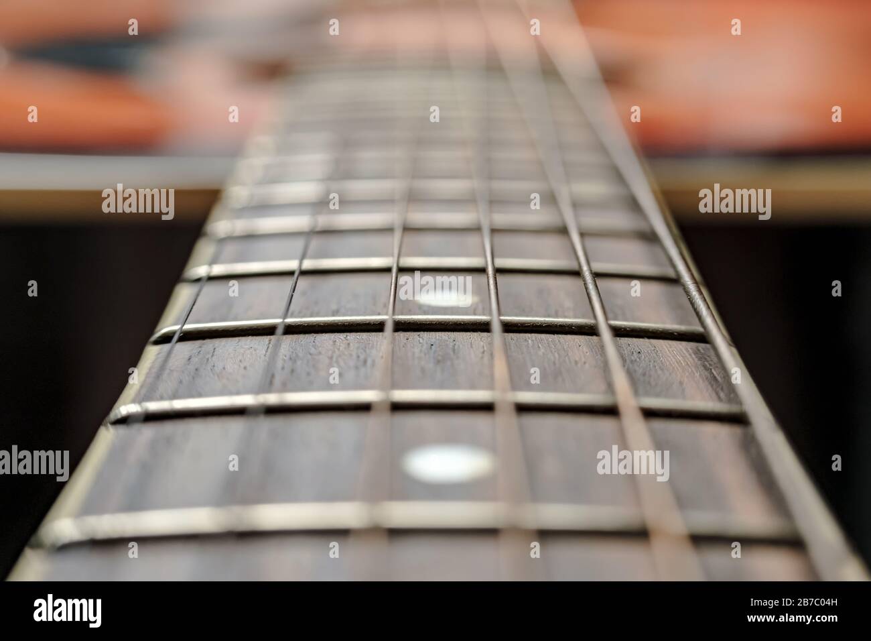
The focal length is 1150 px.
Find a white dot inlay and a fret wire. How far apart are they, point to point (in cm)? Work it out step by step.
White dot inlay: pixel (447, 463), depth ≈ 7.5 cm
Fret wire: pixel (389, 521), depth ≈ 7.1 cm
Gap across the image ≈ 0.5 cm
Depth gap = 7.5 - 7.1 = 0.4 cm
Straight-line distance = sqrt(gap across the image^2 + depth gap^2) = sqrt(0.5^2 + 0.4^2) = 0.6 cm
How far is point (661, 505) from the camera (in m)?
0.073
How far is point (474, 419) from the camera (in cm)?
7.8
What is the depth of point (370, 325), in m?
0.089
